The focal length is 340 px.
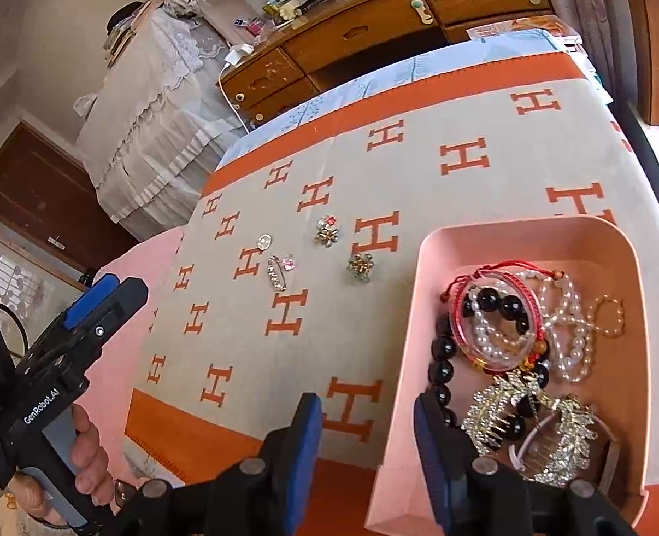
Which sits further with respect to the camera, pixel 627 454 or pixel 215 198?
pixel 215 198

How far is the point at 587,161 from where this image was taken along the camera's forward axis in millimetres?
202

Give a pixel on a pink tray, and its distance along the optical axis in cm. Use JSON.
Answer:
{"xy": [639, 371], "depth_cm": 9.9}

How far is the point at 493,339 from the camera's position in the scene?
0.592 feet

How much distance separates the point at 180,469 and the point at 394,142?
440 mm

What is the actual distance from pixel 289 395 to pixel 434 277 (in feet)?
0.499

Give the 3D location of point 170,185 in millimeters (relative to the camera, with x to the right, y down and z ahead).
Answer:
(-857, -461, 1619)

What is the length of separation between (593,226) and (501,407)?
0.373ft

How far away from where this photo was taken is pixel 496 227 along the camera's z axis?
0.584 feet

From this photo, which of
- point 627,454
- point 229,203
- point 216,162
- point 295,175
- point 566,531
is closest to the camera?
point 566,531

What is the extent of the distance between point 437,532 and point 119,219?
8.673ft

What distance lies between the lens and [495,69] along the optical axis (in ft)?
1.070

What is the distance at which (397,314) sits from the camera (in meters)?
0.240

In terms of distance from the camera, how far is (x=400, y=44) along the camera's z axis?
873 millimetres

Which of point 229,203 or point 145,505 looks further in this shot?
point 229,203

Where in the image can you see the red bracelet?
(492,316)

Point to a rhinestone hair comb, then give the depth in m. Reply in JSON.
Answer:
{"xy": [569, 440], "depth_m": 0.110}

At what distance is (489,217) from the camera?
233mm

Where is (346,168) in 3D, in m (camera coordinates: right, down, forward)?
(0.017, -0.116, 0.376)

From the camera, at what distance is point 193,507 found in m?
0.058
